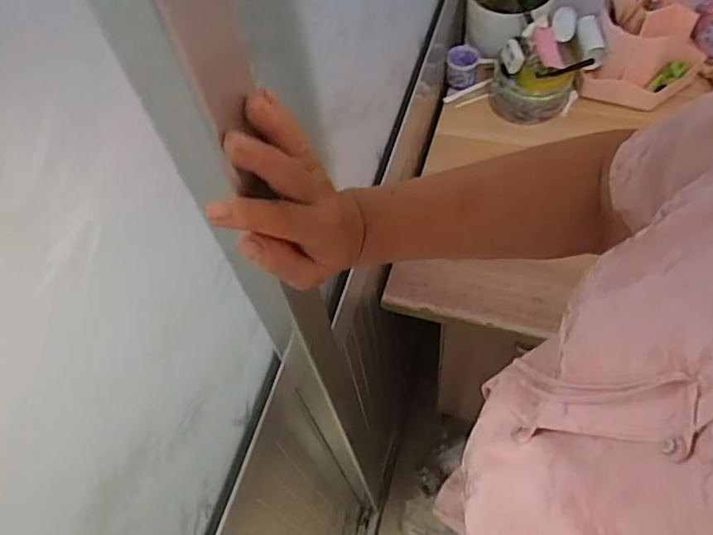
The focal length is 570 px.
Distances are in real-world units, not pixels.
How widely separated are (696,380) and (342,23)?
34.6cm

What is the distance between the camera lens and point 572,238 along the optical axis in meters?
0.43

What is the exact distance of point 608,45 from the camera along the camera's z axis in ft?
2.83

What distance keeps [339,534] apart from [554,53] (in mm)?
1050

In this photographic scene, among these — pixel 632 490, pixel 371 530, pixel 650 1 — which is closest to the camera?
pixel 632 490

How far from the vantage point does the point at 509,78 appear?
863mm

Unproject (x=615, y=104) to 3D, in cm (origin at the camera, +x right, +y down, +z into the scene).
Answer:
(40.5, -25.5, 91.2)

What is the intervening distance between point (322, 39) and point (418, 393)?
3.730 ft

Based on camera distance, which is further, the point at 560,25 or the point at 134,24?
the point at 560,25

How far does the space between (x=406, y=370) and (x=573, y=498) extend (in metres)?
1.14

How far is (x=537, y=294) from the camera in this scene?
761 mm

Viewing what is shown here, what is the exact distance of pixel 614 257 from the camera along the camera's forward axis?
0.33 m

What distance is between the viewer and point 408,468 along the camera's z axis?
1.38 metres

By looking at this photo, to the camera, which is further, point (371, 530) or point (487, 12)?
point (371, 530)

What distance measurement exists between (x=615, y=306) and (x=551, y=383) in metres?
0.06

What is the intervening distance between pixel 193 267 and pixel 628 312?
10.31 inches

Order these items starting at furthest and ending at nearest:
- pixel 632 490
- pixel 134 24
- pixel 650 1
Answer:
pixel 650 1 → pixel 632 490 → pixel 134 24

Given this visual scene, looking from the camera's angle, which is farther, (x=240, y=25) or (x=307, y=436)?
(x=307, y=436)

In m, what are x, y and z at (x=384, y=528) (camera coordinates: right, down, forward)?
(0.062, 0.587, 1.287)

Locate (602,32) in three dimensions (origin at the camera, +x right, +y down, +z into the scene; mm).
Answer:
(363, -348, 861)

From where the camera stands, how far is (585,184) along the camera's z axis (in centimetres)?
41.9

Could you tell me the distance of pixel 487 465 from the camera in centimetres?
34.0

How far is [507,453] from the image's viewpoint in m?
0.34
